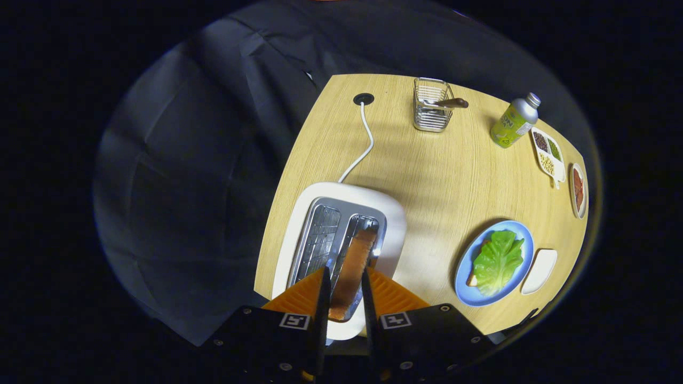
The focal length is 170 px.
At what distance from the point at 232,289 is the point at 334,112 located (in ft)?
2.703

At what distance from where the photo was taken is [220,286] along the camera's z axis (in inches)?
17.94

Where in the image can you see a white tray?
[540, 270]

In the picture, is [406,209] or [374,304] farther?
[406,209]

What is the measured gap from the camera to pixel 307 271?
197mm

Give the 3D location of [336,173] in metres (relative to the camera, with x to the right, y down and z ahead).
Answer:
(-0.021, -0.063, 0.378)

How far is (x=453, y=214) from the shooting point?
289 millimetres

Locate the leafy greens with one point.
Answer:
[498,262]

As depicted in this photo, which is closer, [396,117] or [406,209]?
[406,209]

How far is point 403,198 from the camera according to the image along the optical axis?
325mm

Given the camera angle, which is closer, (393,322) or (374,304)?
(393,322)

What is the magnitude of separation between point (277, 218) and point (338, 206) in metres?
0.273

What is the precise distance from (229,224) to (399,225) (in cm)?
62.7

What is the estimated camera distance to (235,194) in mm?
574

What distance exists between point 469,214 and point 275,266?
454 mm

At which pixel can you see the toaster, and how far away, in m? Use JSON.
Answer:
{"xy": [341, 250], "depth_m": 0.181}

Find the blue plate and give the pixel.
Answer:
(520, 231)

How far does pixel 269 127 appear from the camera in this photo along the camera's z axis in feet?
2.258

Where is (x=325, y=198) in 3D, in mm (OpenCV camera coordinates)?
(-23, -1, 194)

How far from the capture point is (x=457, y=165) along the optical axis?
30.3 cm

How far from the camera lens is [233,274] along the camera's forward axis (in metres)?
0.530
